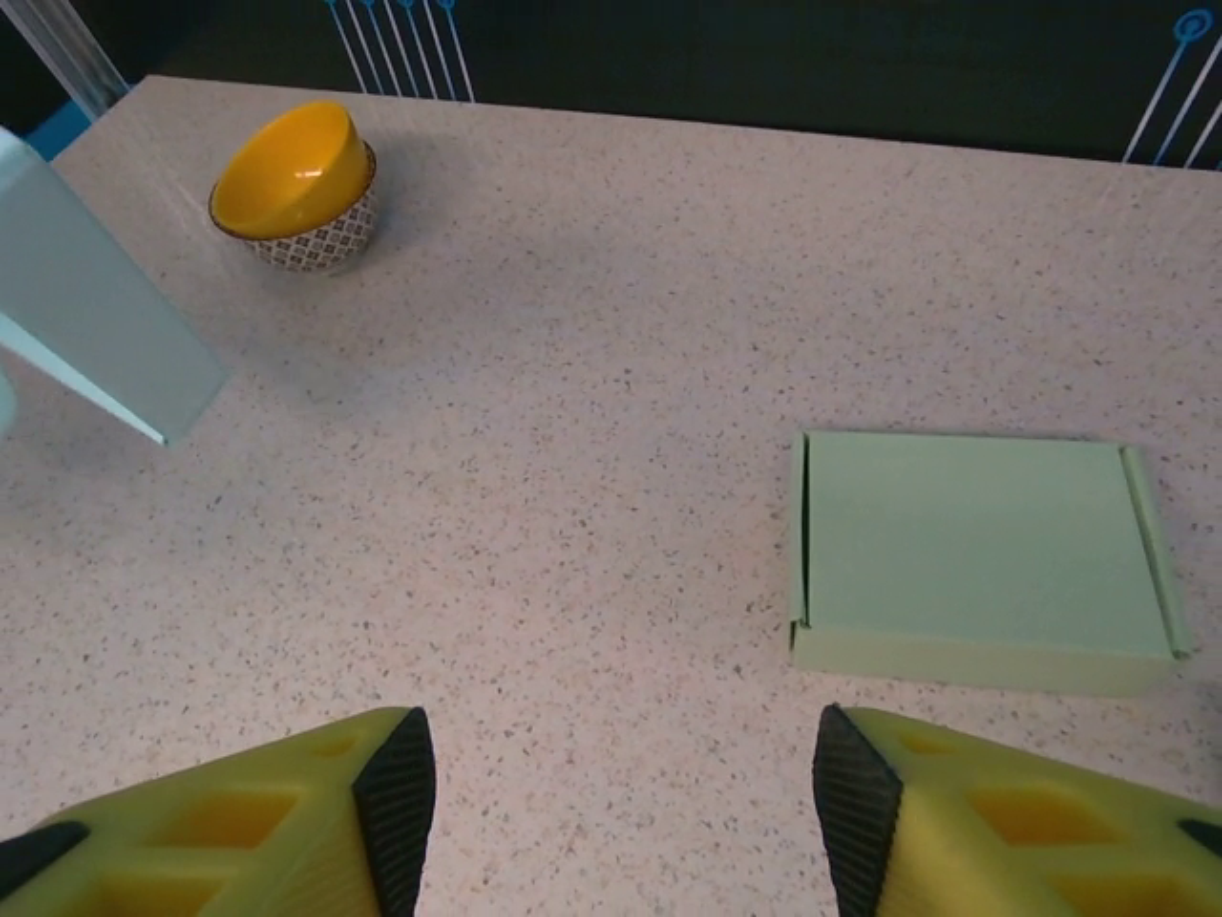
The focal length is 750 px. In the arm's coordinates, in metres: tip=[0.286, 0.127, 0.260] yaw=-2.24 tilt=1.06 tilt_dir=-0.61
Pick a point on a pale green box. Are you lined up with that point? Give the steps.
Pale green box: pixel (986, 562)
Spot straight below the gripper: (697, 902)
Gap right in the image ≈ 0.133 m
Gap up in the image ≈ 0.122 m
Image right, in the arm's axes = (cos(yaw), sin(yaw)) = (cos(-2.24), sin(-2.24)) = (-0.620, -0.784)
Image up, in the arm's axes = (-sin(yaw), cos(yaw)) = (0.784, -0.620)
Move = gap right * image right + gap up * image up = 0.133 * (-0.620, -0.784) + 0.122 * (0.784, -0.620) = (0.013, -0.180) m
Goal = tip + move = (0.286, 0.127) + (0.013, -0.180) = (0.299, -0.053) m
Distance to move = sqrt(0.013^2 + (-0.180)^2) = 0.180 m
Lined up (within 0.02 m)? 0.180 >= 0.02, so no
